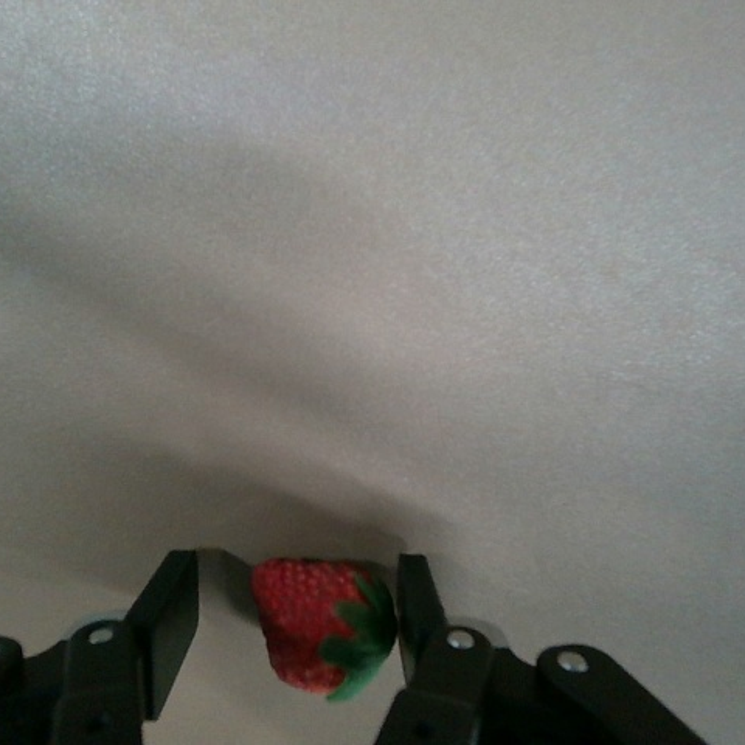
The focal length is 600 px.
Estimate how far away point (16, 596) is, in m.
0.162
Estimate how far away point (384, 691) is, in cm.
16.6
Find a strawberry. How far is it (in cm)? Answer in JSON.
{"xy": [326, 613], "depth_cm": 13.7}
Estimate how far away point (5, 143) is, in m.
0.136
